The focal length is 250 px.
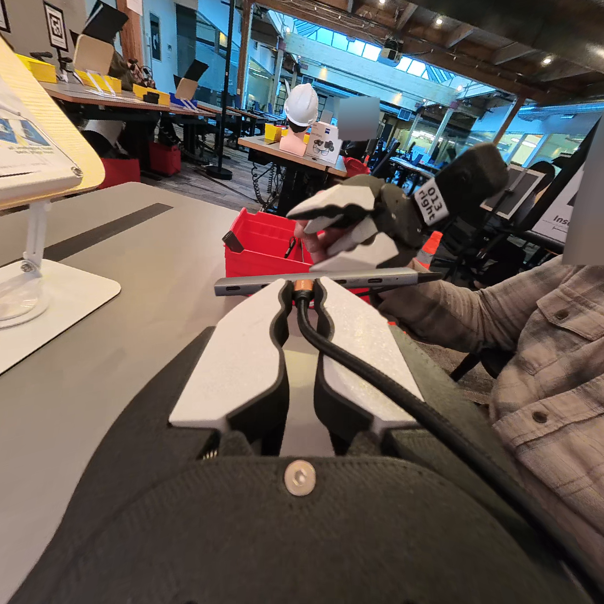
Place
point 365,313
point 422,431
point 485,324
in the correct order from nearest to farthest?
point 422,431
point 365,313
point 485,324

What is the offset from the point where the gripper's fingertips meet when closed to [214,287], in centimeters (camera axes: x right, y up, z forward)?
(-5.3, -0.2, 1.0)

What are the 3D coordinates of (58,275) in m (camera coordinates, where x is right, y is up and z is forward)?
(-0.392, 0.043, 0.409)

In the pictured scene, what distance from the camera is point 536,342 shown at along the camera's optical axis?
34.6 centimetres

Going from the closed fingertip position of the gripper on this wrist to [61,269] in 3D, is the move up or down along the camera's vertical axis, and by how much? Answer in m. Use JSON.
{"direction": "up", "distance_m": 0.044}

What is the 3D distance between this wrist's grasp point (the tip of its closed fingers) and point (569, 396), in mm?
353

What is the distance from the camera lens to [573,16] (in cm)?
296.6

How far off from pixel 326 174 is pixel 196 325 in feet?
5.291

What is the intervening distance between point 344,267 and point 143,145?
368.3 centimetres

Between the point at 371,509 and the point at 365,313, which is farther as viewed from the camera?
the point at 365,313

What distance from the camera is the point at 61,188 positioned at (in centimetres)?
31.5

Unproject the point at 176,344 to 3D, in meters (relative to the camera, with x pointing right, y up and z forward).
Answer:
(-0.182, -0.061, 0.367)

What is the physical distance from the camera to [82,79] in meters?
2.048

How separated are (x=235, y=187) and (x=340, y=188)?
369.4 cm

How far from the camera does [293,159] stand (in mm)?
1674

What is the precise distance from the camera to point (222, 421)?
6.3 cm

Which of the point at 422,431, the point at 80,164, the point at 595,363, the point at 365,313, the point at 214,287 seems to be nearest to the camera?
the point at 422,431

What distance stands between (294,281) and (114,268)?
46.8cm

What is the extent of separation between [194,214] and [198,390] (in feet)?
2.570

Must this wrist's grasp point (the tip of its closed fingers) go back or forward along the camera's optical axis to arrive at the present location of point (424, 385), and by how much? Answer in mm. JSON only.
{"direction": "back", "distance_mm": 71}

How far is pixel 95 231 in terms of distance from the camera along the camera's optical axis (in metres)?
0.542

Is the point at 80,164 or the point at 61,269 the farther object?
the point at 61,269

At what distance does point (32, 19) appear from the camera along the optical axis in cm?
444.6

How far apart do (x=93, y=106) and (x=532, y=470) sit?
9.448 feet

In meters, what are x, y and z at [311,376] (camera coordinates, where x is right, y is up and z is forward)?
(0.014, -0.113, 0.385)

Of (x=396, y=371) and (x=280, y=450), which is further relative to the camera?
(x=280, y=450)

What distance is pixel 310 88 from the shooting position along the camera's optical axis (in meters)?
1.536
